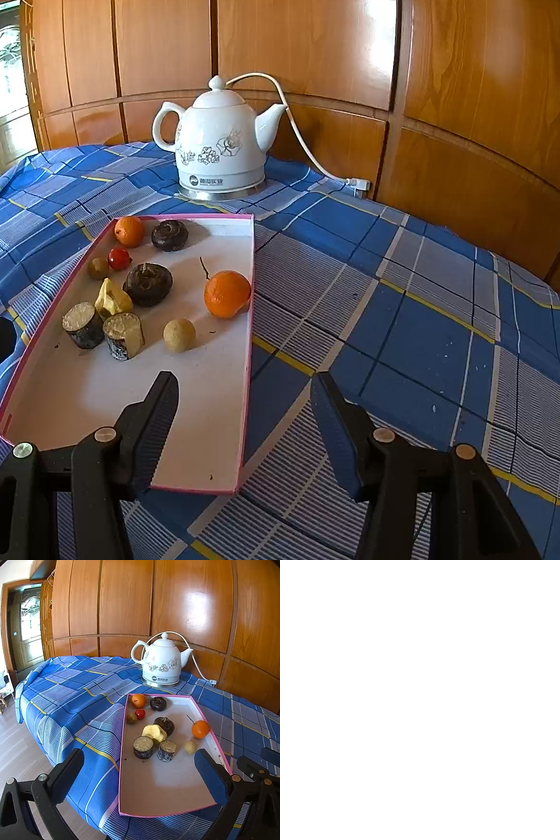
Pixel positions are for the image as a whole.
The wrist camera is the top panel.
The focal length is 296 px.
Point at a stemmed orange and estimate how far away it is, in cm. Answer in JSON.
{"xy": [227, 293], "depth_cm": 24.3}
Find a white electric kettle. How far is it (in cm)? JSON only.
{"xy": [219, 146], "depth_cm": 38.8}
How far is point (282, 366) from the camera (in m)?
0.23
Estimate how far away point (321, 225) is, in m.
0.39
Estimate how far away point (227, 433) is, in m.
0.19
